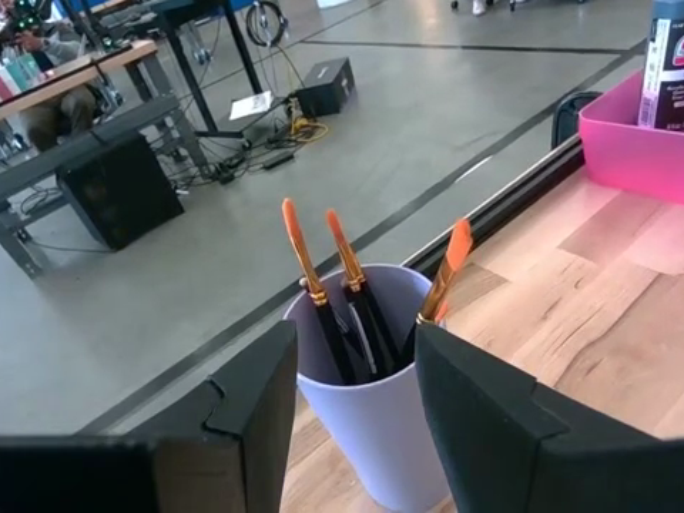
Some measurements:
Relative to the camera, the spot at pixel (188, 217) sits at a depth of 98.7 in.
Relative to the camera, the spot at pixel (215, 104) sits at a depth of 137.6 in.
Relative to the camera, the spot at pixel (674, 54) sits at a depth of 16.5 in.
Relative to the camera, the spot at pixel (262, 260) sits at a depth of 79.2 in.
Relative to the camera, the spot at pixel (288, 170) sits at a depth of 103.4 in.
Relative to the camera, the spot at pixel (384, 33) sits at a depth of 167.9 in.
